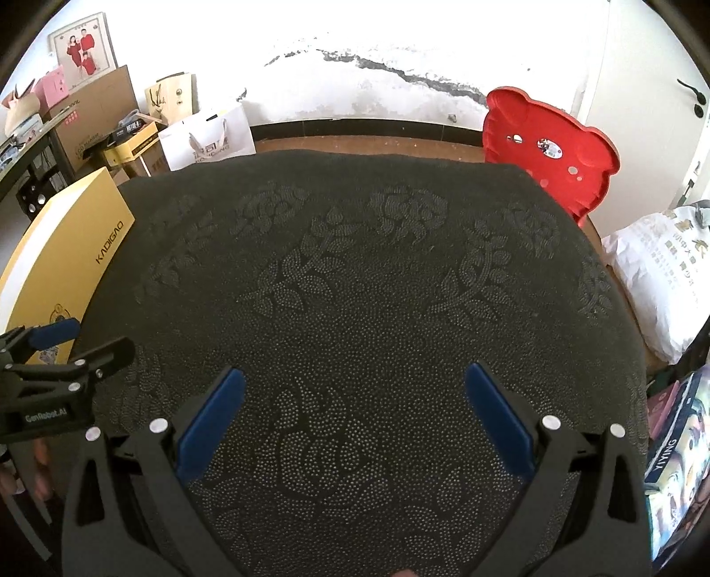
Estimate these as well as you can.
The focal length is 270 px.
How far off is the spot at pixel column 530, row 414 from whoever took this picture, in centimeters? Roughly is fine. The spot at pixel column 530, row 414 sits about 7 centimeters away.
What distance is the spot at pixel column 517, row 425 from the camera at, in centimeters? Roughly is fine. Roughly 7 centimeters from the viewpoint.
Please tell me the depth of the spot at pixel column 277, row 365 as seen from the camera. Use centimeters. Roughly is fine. 19 centimeters from the camera.
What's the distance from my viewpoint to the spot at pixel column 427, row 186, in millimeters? Looks like 321 millimeters.
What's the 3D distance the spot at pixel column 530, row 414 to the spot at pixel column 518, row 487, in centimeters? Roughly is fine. 13 centimeters or so.
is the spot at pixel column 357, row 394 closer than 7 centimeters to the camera Nope.
